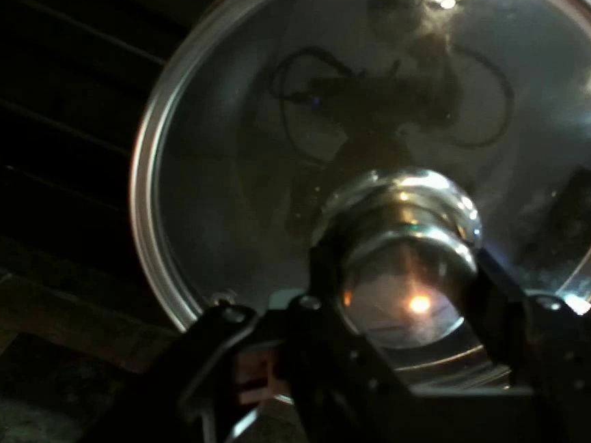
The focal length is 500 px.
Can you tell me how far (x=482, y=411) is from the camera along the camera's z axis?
90 mm

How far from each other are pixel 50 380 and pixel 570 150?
29.4 cm

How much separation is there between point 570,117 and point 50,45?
0.285 meters

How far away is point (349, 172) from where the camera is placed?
182mm

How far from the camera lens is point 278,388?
0.121 metres

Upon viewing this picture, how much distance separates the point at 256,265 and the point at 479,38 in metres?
0.114

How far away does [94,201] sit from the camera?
0.300 metres

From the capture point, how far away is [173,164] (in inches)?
7.15

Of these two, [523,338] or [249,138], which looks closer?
[523,338]

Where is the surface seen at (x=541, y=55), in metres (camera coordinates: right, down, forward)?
(0.080, -0.054, 0.163)

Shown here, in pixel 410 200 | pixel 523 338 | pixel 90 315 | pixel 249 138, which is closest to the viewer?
pixel 523 338

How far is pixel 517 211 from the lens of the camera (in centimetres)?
18.7

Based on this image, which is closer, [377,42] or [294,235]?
[377,42]

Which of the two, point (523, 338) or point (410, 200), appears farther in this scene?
point (410, 200)

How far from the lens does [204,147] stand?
0.180 metres

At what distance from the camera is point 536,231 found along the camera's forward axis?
0.190 metres

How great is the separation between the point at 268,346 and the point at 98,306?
0.281 m

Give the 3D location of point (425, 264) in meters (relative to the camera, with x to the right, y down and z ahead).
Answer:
(0.038, 0.012, 0.144)

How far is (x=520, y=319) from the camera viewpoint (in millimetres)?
122

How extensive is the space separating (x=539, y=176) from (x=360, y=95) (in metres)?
0.073

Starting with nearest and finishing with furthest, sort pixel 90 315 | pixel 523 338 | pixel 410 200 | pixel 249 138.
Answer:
pixel 523 338, pixel 410 200, pixel 249 138, pixel 90 315

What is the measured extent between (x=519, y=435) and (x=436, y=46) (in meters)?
0.123

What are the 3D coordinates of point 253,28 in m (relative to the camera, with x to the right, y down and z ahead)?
(-0.013, -0.061, 0.160)
